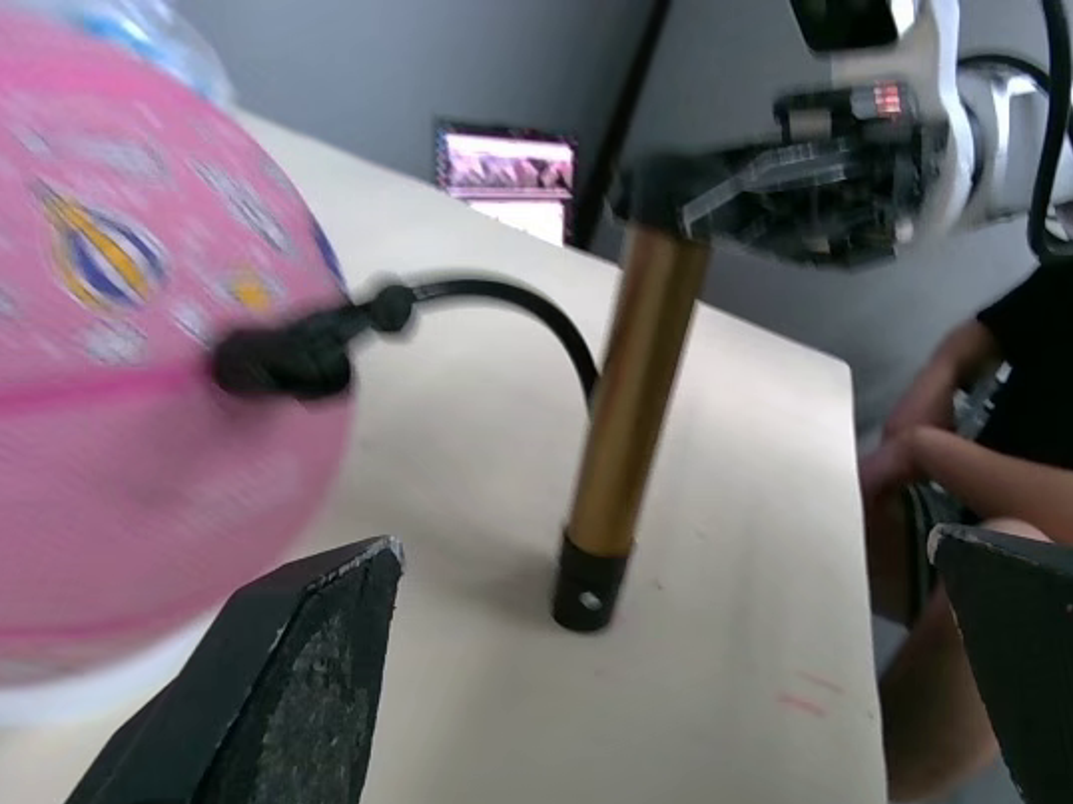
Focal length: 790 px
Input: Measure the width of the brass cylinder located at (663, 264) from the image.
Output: about 2.4 cm
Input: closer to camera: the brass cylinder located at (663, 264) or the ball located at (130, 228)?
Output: the ball
